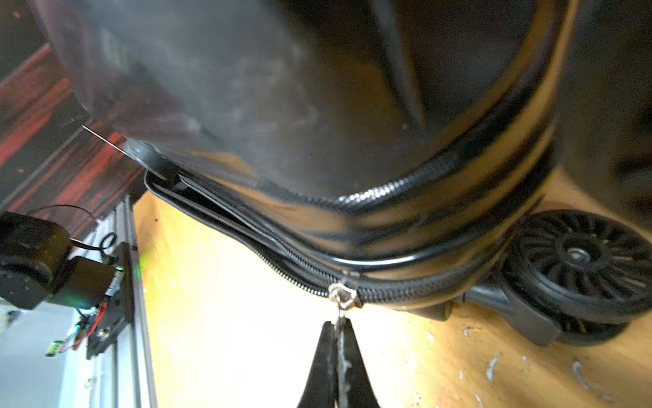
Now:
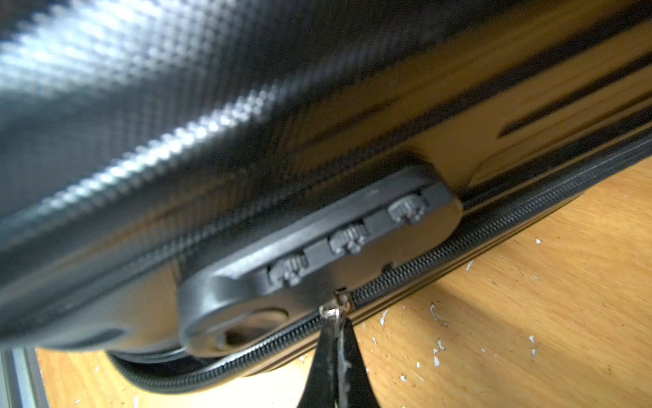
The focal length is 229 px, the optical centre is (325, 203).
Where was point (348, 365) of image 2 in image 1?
on the gripper
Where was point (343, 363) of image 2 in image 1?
on the gripper
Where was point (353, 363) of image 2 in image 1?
on the gripper
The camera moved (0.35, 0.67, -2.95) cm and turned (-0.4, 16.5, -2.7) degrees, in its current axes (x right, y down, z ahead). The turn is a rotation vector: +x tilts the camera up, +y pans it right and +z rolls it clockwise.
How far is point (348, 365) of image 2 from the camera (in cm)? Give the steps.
In image 1: it moves with the camera, so can't triangulate
Estimated depth ≈ 7.2 cm
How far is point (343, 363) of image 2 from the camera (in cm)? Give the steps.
In image 1: it moves with the camera, so can't triangulate
Estimated depth ≈ 7.3 cm
